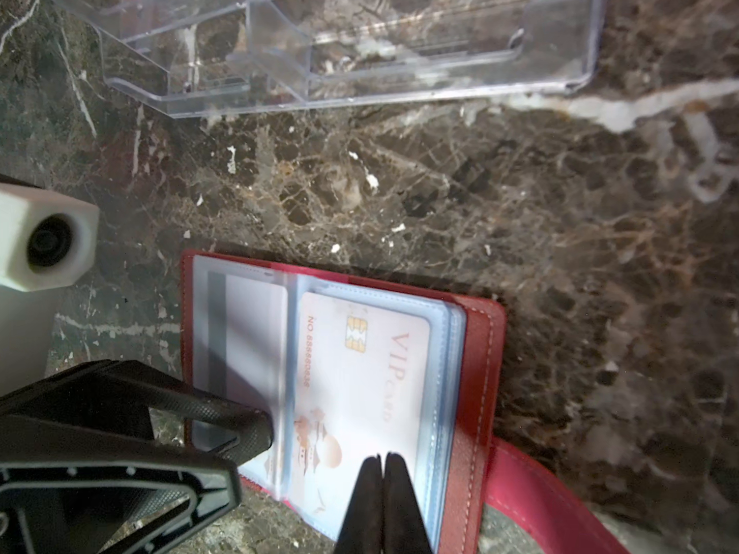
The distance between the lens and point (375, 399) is 12 cm.
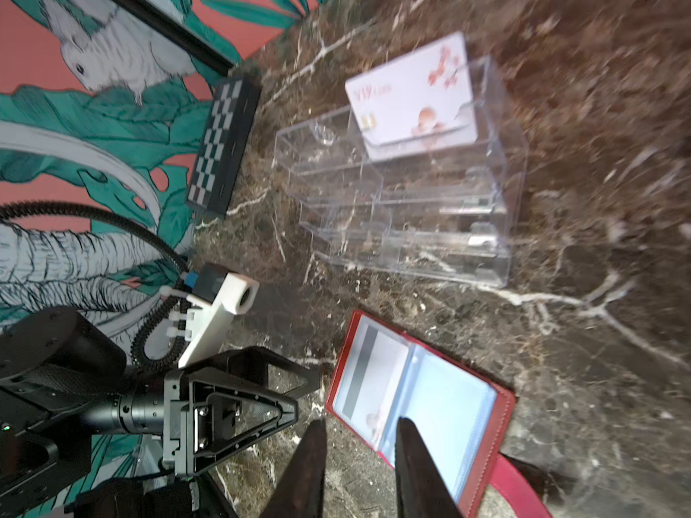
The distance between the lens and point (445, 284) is 25 cm.
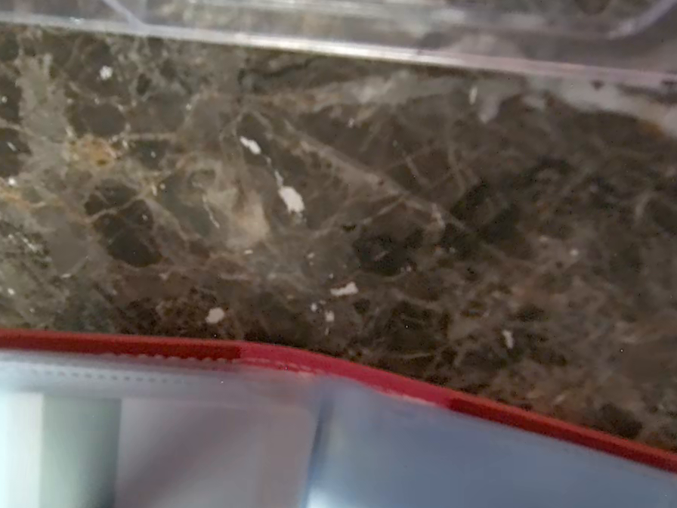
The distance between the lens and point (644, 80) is 9 cm.
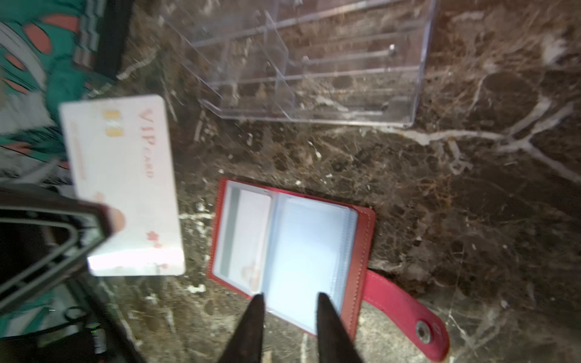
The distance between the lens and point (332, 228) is 16 cm.
